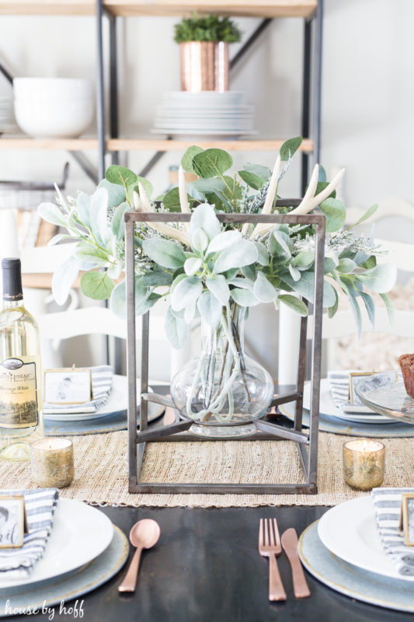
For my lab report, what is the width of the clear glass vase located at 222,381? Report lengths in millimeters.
It's about 171mm across.
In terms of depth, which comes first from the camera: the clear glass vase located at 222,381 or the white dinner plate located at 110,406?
The clear glass vase is closer.
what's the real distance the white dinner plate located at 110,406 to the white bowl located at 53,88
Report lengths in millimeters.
1574mm
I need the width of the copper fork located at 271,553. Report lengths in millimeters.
Best guess: 30mm.
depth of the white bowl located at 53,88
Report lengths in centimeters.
About 347.8cm.
